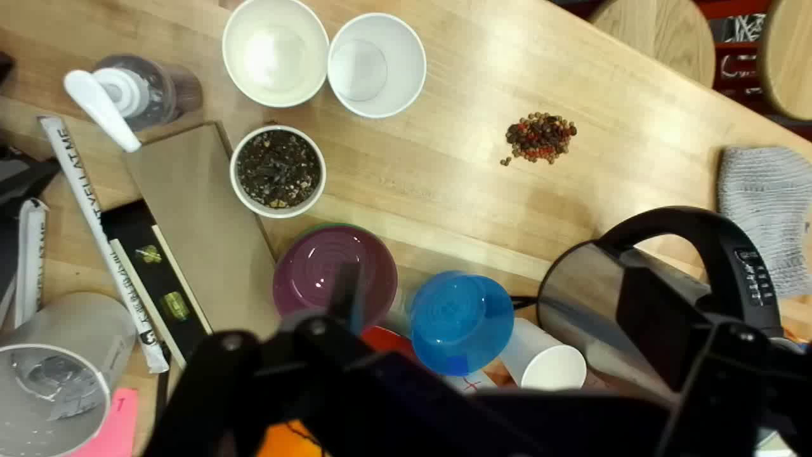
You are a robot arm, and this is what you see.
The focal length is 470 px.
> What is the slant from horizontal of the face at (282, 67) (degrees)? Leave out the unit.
5
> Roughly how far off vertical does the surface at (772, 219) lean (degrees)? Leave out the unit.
89
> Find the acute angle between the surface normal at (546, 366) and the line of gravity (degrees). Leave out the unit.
6
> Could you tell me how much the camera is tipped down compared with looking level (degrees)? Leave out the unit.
67
